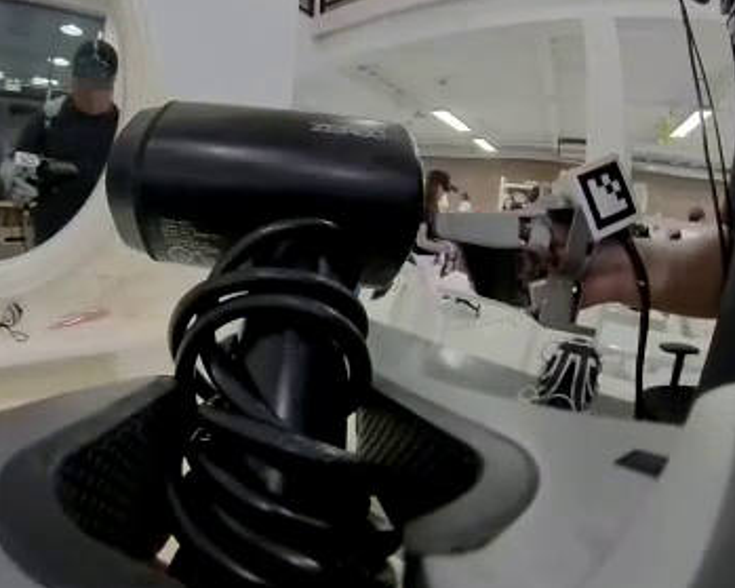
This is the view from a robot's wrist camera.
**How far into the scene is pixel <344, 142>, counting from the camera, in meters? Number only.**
0.114

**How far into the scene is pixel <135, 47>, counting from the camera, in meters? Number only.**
0.327

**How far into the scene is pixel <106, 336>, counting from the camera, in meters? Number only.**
0.380

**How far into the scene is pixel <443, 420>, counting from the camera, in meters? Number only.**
0.089

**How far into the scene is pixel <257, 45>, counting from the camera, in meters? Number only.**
0.570

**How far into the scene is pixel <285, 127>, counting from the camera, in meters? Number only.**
0.108

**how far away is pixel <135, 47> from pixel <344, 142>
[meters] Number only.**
0.548

